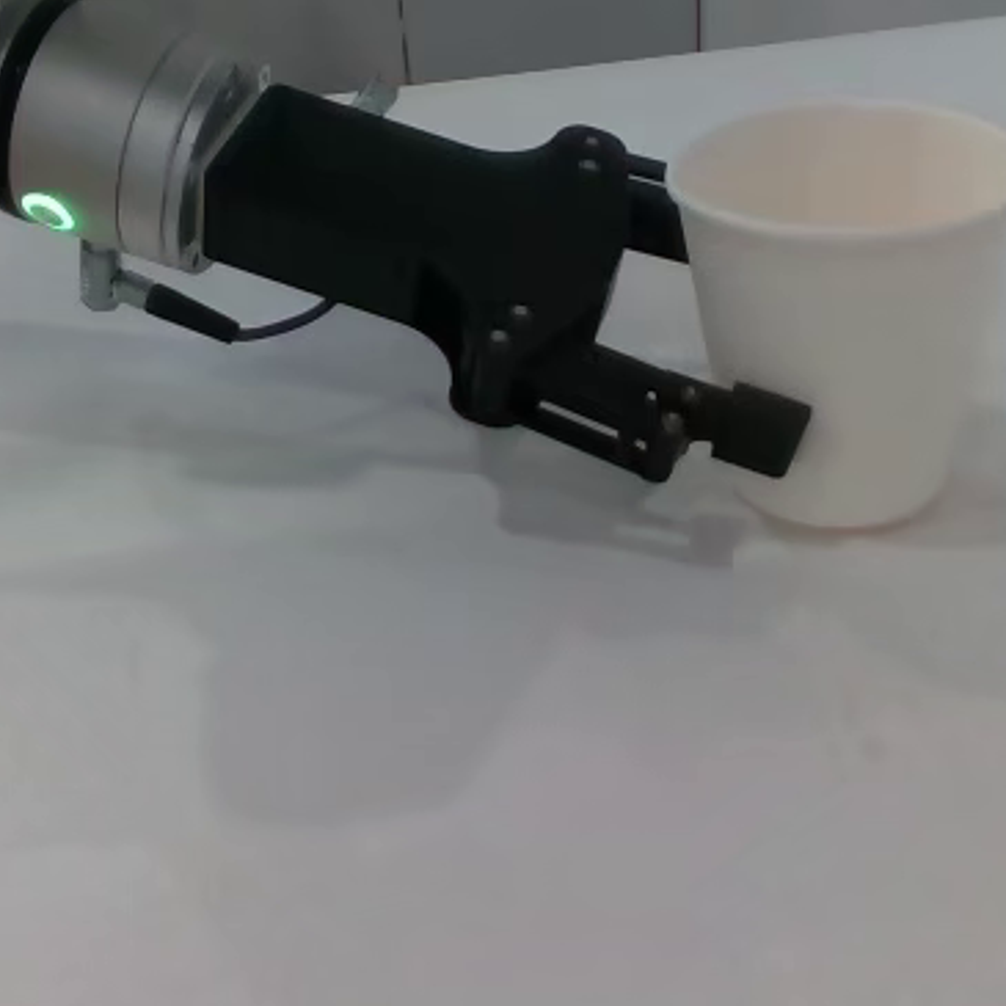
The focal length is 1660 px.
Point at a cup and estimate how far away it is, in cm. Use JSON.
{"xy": [853, 304], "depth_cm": 35.0}
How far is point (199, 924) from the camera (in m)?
0.299
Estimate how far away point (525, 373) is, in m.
0.358
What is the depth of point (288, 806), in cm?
32.3
